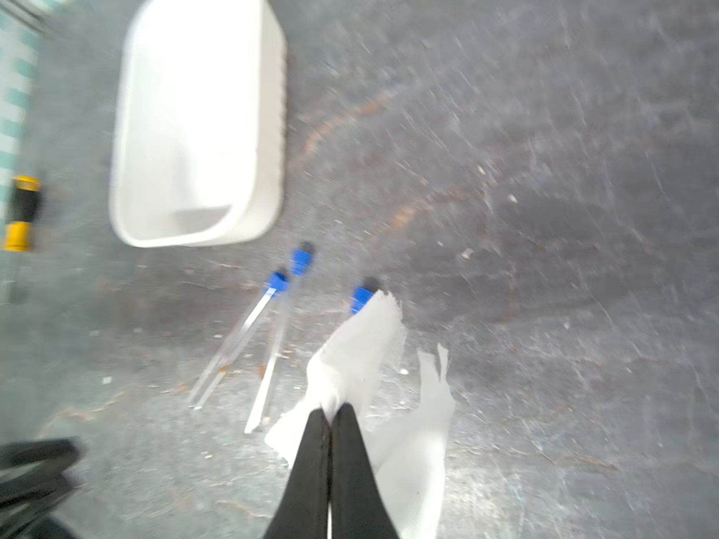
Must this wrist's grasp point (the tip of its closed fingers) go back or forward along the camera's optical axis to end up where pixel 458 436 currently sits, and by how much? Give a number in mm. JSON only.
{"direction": "forward", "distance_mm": 127}

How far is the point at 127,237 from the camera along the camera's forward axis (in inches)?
9.83

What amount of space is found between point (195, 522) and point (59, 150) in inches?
20.72

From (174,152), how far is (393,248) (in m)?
0.272

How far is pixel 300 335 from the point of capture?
0.265m

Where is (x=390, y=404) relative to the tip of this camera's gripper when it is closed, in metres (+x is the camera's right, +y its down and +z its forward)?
(0.032, 0.048, 0.142)

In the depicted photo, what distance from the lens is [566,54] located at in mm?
232

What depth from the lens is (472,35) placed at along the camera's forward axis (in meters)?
0.253

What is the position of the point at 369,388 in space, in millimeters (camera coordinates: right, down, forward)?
(3, 40, 112)

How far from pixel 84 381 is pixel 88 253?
154 millimetres

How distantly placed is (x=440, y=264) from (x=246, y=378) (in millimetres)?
198

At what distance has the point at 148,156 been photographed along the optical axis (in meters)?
0.294

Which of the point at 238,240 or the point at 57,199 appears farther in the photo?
the point at 57,199

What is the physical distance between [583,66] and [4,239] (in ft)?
2.628

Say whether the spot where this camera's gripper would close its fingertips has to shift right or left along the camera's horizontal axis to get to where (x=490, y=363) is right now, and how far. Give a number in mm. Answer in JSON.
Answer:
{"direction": "right", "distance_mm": 100}

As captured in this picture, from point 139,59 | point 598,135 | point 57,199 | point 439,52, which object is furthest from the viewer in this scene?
point 57,199

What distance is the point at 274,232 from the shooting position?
285mm

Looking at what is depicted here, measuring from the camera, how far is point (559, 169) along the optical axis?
22.5 cm

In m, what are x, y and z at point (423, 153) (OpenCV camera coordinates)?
(0.051, -0.089, 0.253)

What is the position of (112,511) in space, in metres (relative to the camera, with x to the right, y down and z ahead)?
(-0.267, 0.244, 0.304)

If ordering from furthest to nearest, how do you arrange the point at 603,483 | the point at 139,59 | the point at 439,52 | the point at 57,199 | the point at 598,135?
the point at 57,199
the point at 139,59
the point at 439,52
the point at 598,135
the point at 603,483

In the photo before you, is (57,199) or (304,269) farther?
(57,199)

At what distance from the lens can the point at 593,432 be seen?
203 millimetres

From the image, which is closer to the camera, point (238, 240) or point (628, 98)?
point (628, 98)

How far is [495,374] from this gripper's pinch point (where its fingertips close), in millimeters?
162

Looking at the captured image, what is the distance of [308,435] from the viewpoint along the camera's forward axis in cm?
8.0

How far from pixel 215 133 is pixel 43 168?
1.185 ft
